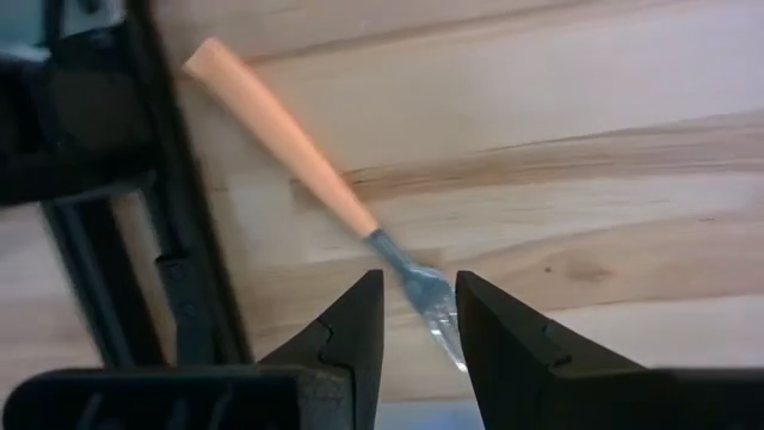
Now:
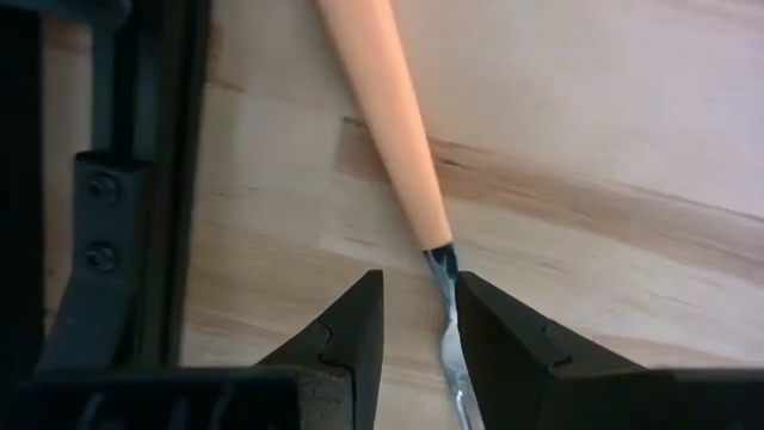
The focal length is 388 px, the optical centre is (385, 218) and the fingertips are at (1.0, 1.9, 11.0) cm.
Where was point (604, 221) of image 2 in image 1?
[474, 177]
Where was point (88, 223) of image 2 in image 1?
[174, 294]
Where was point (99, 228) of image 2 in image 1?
[180, 295]
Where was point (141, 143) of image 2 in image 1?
[185, 241]
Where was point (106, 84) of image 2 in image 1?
[157, 217]
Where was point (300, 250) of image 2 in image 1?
[296, 267]
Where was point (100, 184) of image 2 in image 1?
[173, 271]
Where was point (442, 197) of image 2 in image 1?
[362, 204]
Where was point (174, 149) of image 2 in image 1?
[204, 237]
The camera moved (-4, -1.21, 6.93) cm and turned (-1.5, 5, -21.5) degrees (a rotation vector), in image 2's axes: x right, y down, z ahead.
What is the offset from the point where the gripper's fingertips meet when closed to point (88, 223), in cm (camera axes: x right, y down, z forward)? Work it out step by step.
Same point in image 1: (174, 294)
Lens distortion: small
Without the rotation = (174, 294) rotated by (1.5, -5, 21.5) degrees = (117, 194)
Shift in x = 117 − 88 = 29 px
Pixels from centre = 117 − 385 = -268 px
Depth = (focal length × move right − pixels from centre × move ahead) ÷ shift = (388 × (-4) − (-268) × 6.93) ÷ 29 = (-1552 − (-1857.24)) ÷ 29 = 305.24 ÷ 29 = 10.5 cm
Right of the camera = (x − centre x) × depth ÷ focal length = (88 − 385) × 10.5 ÷ 388 = -8.0 cm
Down from the camera = (y − centre y) × depth ÷ focal length = (223 − 218) × 10.5 ÷ 388 = 0.1 cm
From the fingertips = (right, down, depth) − fingertips = (-8.0, 0.1, 10.5) − (1.0, 1.9, 11.0) = (-9.0, -1.8, -0.5) cm
Would closing now pinch that exact spot? no
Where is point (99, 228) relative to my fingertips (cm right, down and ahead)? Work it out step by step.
Same point in image 1: (180, 295)
Lens distortion: small
Without the rotation = (180, 295) rotated by (1.5, -5, 21.5) degrees = (123, 198)
Shift in y = 198 − 228 = -30 px
Pixels from centre = 198 − 218 = -20 px
Depth = (focal length × move down − pixels from centre × move ahead) ÷ shift = (388 × (-1.21) − (-20) × 6.93) ÷ (-30) = (-469.48 − (-138.6)) ÷ (-30) = -330.88 ÷ (-30) = 11.0 cm
Right of the camera = (x − centre x) × depth ÷ focal length = (99 − 385) × 11.0 ÷ 388 = -8.1 cm
Down from the camera = (y − centre y) × depth ÷ focal length = (228 − 218) × 11.0 ÷ 388 = 0.3 cm
From the fingertips = (right, down, depth) − fingertips = (-8.1, 0.3, 11.0) − (1.0, 1.9, 11.0) = (-9.1, -1.6, 0.0) cm
Would closing now pinch that exact spot? no
